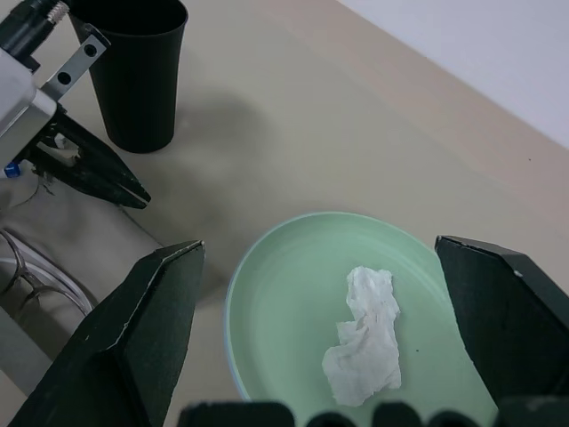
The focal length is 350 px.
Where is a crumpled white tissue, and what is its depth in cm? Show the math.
Location: (364, 333)
Edges: (359, 266), (361, 404)
Apparent size = √((361 − 359)² + (404 − 266)²) = 138 px
True size ≈ 9.6 cm
Depth = focal length × true size ÷ apparent size = 350 × 9.6 ÷ 138 = 24.3 cm
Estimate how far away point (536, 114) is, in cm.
53.9
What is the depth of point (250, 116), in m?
0.373
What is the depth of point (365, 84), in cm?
48.0
